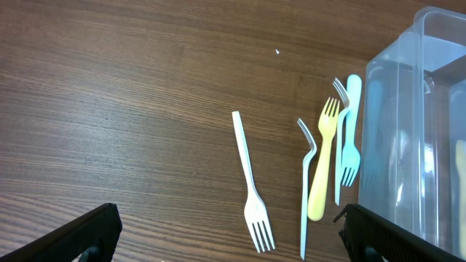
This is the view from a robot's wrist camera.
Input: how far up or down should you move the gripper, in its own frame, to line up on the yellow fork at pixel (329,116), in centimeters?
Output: 5.0 centimeters down
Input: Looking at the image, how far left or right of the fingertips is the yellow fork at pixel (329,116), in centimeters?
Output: 13.1 centimeters to the right
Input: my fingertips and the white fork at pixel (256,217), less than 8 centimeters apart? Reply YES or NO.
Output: NO
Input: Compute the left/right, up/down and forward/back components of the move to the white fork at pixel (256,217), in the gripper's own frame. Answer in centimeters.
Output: 2.8 centimeters to the right, 14.1 centimeters down, 13.5 centimeters forward
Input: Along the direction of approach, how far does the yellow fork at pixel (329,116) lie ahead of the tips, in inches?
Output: 8.9 inches
